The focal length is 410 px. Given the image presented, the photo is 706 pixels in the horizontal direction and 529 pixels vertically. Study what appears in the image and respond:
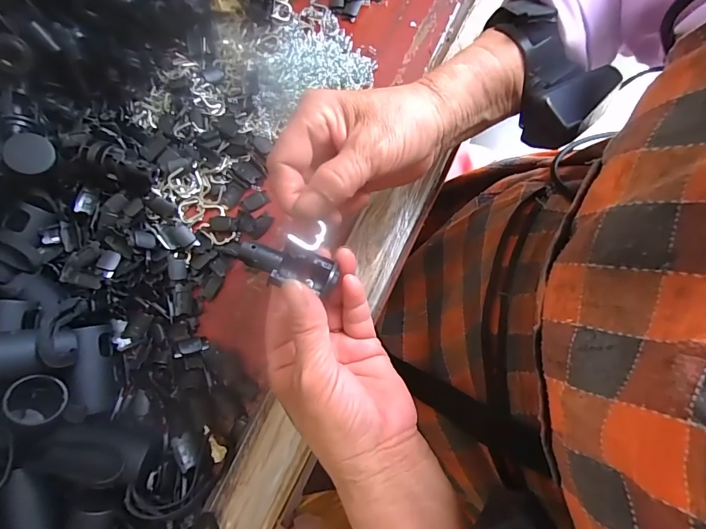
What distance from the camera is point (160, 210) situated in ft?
1.054

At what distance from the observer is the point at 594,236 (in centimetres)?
16.1

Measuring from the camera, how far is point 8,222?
0.308 metres

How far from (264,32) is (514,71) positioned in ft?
0.811

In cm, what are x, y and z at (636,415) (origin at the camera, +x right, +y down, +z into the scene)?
(9.0, 4.8, 12.7)

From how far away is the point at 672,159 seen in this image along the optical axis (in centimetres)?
14.5

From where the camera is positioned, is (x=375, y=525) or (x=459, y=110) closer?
(x=375, y=525)

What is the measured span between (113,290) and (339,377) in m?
0.206

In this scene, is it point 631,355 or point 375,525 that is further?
point 375,525

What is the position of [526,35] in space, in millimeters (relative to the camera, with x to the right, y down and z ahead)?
(102, -134, 236)

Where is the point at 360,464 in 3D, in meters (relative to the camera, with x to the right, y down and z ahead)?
(0.004, 0.094, 0.191)

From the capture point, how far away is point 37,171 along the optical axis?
297mm

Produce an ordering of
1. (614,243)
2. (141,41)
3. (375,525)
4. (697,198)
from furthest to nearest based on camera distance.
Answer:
(141,41) > (375,525) > (614,243) > (697,198)

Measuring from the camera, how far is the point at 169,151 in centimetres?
33.1

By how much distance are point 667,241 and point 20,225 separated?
40.0 cm

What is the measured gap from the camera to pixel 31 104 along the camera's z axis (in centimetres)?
34.1

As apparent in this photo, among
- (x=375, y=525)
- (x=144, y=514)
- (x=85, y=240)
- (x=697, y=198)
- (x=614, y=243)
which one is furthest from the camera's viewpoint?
(x=85, y=240)

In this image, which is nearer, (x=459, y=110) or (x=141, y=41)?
(x=459, y=110)

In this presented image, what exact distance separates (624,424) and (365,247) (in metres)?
0.204

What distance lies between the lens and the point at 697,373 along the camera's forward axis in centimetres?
11.6

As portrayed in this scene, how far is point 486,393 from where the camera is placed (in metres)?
0.277

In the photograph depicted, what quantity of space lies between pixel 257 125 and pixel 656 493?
1.141 ft

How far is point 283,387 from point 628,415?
157 mm
